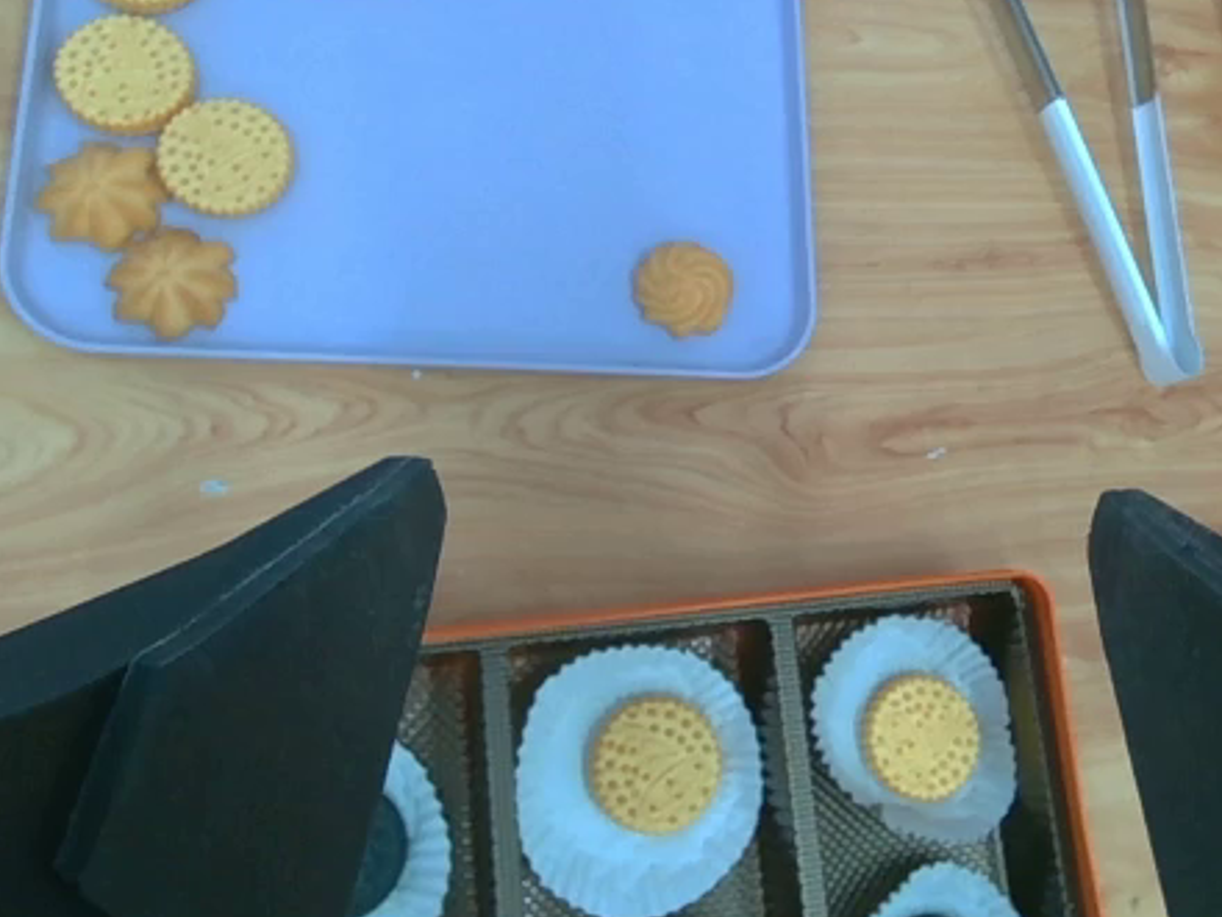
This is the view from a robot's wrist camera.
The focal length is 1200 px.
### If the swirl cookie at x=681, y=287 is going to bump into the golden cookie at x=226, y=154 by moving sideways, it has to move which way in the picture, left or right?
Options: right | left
left

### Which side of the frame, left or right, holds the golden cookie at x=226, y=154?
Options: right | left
left

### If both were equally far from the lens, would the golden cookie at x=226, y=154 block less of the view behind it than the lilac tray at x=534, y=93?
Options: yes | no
yes

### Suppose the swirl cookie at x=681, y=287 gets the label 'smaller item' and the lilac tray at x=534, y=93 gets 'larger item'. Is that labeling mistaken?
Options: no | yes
no

